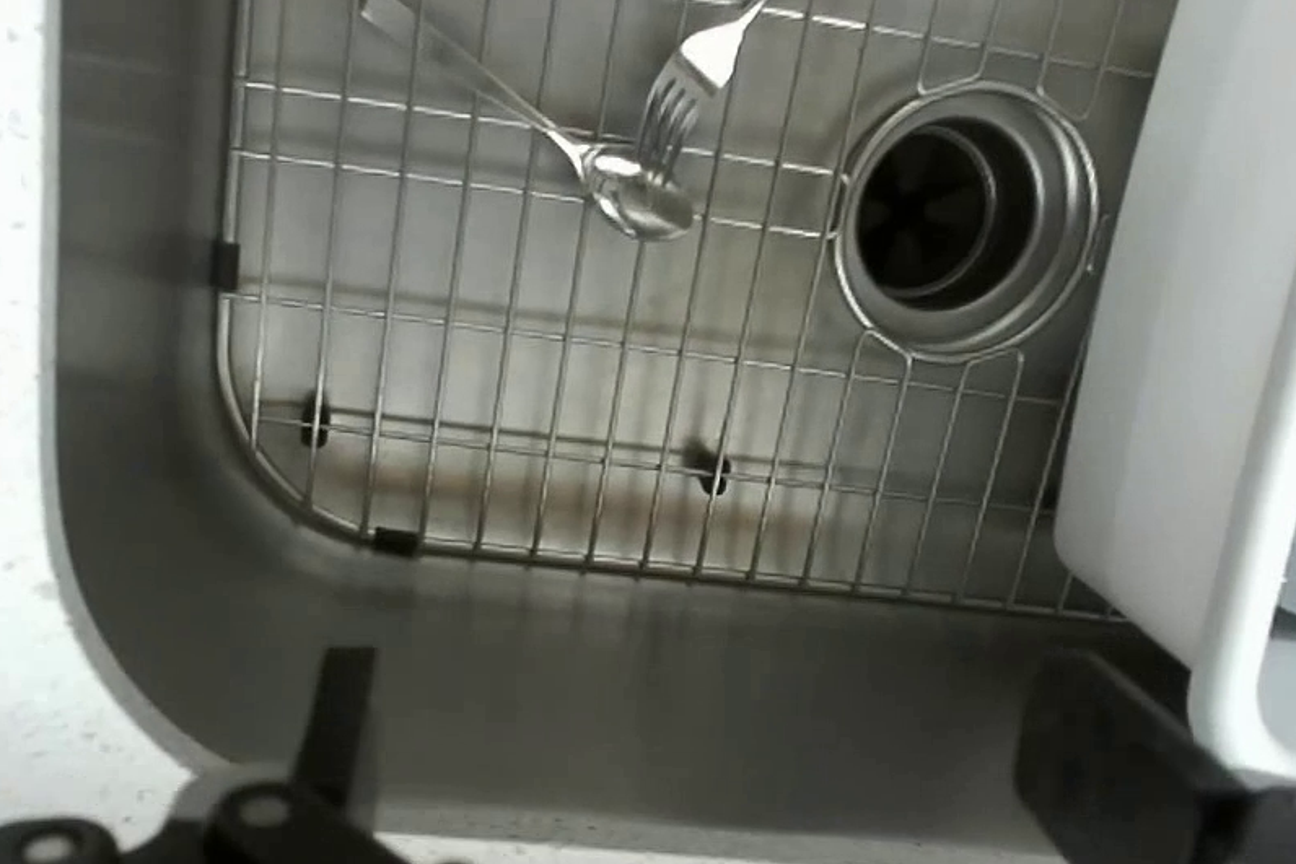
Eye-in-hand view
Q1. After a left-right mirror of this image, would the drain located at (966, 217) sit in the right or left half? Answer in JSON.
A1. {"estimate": "left"}

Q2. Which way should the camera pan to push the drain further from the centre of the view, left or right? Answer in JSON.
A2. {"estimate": "left"}

